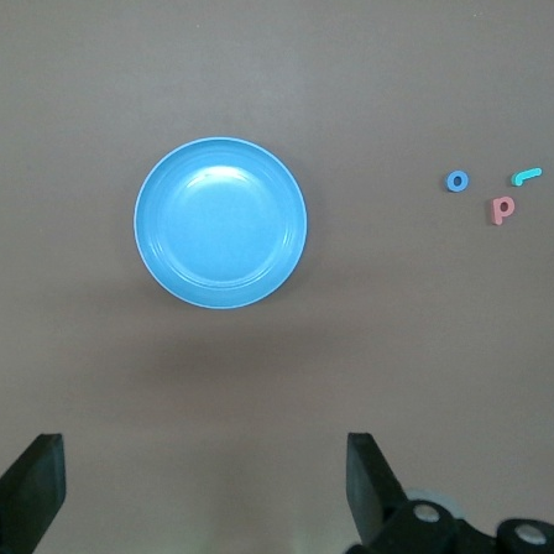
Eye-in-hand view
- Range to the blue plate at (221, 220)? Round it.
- Roughly 56 cm
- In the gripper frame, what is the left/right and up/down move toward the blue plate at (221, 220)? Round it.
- 1 cm left / 8 cm up
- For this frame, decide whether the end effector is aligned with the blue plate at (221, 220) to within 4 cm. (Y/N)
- N
